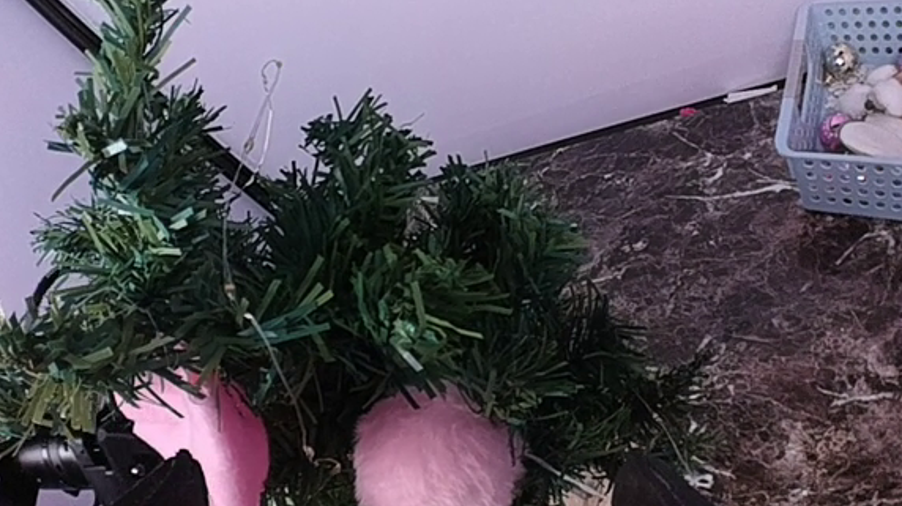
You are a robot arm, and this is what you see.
Input: Depth check: is the blue basket @ (849, 185) closer to or farther from the camera than the round pink pompom is? Answer closer or farther.
Output: farther
Input: Compared to the round pink pompom, is the blue basket @ (849, 185) more to the left or to the right in this photo?
Output: right
Input: In the camera image, is the round pink pompom up or down from the blue basket @ (849, 185)?
Output: down
